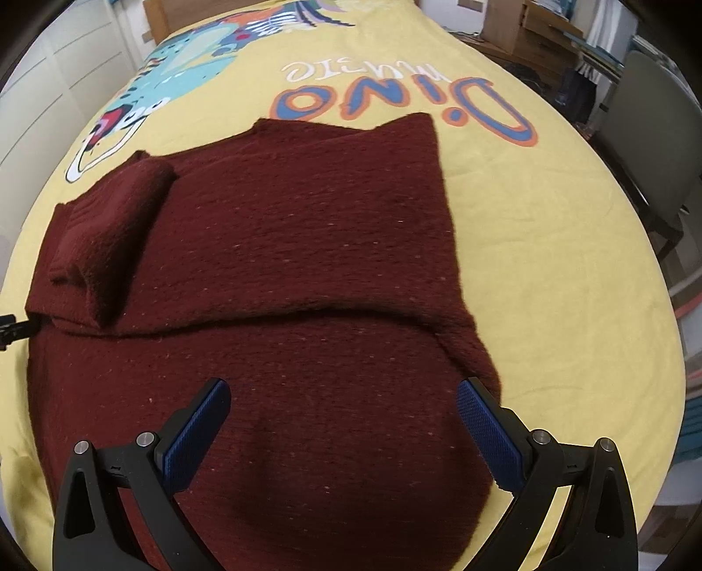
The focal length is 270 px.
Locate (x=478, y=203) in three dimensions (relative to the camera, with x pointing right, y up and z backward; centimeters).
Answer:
(11.0, 8.0, -19.9)

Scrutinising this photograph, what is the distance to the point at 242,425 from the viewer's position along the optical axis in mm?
140

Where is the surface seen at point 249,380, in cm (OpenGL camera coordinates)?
(-5.8, -4.9, -15.0)

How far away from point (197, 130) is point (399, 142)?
0.878 feet

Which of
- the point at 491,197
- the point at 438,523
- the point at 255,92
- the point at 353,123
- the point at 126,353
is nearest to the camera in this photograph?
the point at 438,523

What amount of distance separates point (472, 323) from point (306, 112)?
282mm

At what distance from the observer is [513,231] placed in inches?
7.39

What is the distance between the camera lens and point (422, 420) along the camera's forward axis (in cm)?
13.8

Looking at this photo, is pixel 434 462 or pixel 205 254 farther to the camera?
pixel 205 254

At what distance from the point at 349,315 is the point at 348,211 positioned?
0.069 meters

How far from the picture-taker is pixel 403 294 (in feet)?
0.501

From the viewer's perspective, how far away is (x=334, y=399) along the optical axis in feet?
0.476

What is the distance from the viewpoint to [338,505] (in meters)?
0.121

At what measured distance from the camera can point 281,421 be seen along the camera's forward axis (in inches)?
5.56

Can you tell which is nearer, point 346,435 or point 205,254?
point 346,435

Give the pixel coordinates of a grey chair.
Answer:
[649,131]

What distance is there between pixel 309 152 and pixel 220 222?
0.090m

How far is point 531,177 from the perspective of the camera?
213mm
